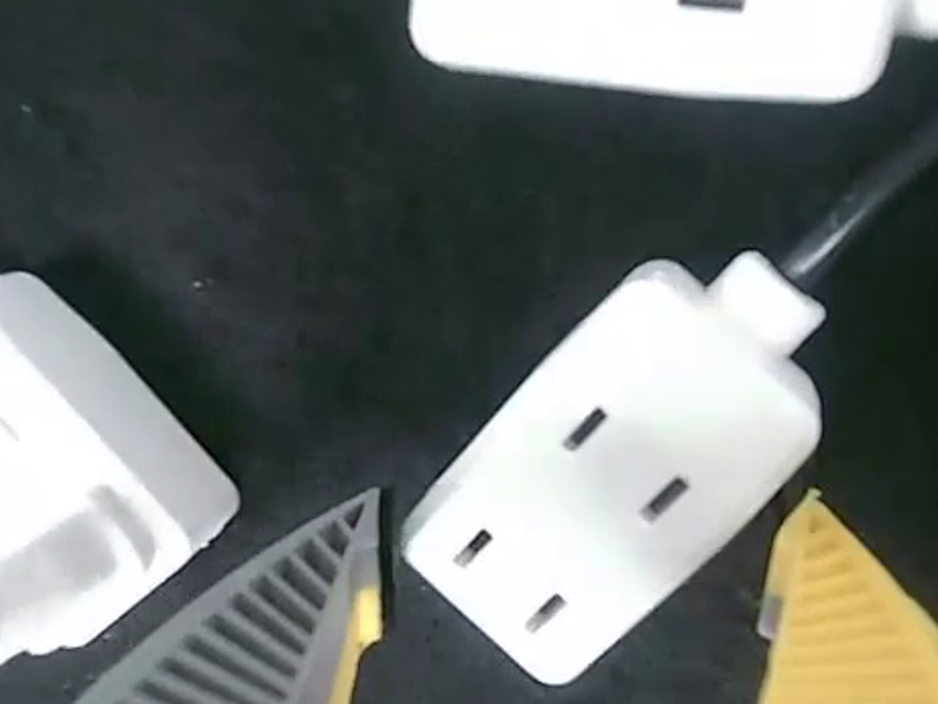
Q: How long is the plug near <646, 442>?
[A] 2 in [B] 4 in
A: A
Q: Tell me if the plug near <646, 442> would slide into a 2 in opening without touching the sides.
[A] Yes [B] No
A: A
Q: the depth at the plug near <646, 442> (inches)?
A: 4 in
